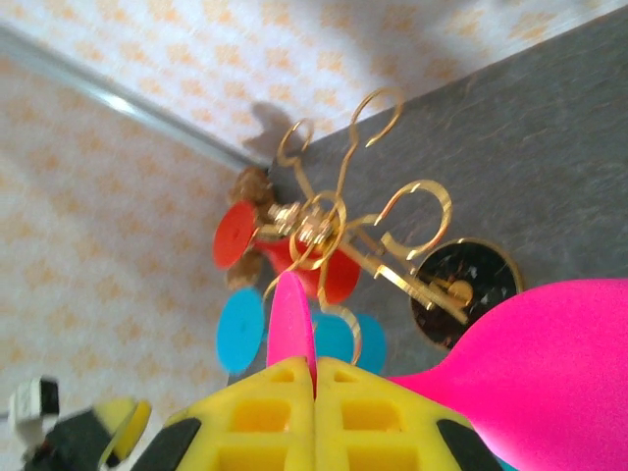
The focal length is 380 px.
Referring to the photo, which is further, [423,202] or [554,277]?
[423,202]

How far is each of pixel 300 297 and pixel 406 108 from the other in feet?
2.26

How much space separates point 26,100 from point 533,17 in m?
0.89

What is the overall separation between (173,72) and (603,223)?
0.76 meters

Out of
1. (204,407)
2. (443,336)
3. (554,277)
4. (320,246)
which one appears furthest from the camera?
(443,336)

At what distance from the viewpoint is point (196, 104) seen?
0.85 metres

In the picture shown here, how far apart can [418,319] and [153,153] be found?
69.8cm

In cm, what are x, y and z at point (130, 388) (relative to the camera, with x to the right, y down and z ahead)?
(-38.9, 32.3, 78.8)

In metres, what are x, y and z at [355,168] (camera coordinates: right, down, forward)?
(0.076, -0.129, 0.777)

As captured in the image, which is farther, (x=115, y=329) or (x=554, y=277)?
(x=115, y=329)

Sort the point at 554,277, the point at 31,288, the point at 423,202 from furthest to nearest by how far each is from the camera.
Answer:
1. the point at 31,288
2. the point at 423,202
3. the point at 554,277

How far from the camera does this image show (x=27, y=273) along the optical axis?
2.281 ft

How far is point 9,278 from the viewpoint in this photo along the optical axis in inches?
26.60

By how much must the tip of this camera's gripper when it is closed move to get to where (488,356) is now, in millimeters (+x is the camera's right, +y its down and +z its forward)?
(58, 7, 37)

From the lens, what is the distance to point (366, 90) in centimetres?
72.8

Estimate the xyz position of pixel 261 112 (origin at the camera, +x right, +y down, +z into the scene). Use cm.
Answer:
(-12.4, -26.4, 84.4)

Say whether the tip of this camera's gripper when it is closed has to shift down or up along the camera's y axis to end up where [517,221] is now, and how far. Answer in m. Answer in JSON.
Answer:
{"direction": "up", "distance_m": 0.050}

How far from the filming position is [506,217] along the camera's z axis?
519 millimetres

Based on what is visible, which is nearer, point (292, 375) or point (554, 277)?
point (292, 375)

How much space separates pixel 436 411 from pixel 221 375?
0.96m

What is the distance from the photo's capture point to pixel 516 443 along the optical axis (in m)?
0.12

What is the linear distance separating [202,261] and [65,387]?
369 millimetres

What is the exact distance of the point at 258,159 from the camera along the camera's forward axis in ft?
3.42

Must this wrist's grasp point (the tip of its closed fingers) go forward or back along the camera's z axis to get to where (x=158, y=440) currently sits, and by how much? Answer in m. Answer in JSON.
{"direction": "back", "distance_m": 0.036}

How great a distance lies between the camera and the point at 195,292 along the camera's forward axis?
0.92 meters

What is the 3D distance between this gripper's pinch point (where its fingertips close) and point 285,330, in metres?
0.03

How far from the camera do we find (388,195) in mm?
687
